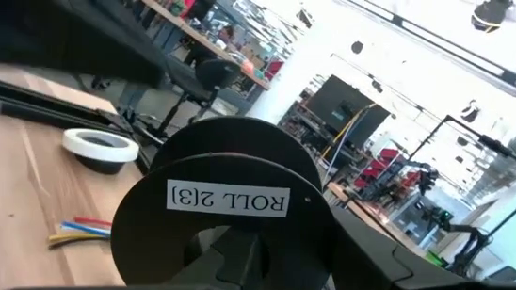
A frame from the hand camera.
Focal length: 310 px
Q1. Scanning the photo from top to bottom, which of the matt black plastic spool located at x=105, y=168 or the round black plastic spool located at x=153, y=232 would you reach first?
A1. the matt black plastic spool

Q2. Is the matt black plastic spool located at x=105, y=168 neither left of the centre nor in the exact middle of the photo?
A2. no

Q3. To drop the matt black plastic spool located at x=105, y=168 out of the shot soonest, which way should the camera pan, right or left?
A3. right

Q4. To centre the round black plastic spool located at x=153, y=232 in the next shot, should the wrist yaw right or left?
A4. left

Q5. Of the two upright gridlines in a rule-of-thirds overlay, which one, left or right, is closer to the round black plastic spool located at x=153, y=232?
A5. left

